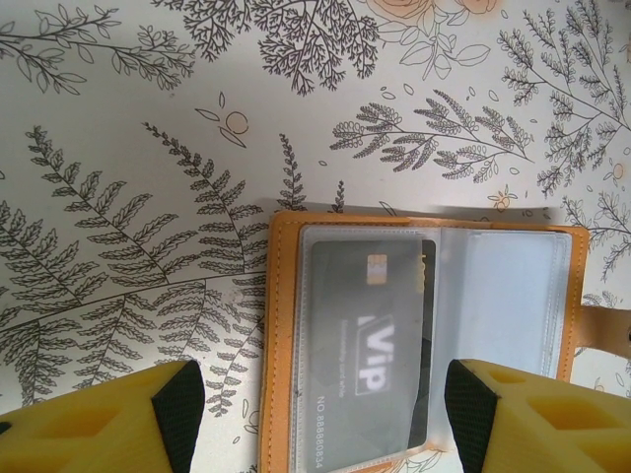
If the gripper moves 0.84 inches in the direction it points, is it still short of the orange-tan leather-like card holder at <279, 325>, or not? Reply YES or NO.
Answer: YES
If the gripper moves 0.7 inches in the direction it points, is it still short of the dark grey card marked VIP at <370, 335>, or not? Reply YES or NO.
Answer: YES
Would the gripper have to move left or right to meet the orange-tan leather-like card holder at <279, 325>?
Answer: left
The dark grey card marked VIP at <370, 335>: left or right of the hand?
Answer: right
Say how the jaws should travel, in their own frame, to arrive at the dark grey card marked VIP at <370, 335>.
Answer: 0.7 inches right; 0.9 inches down; 1.7 inches forward
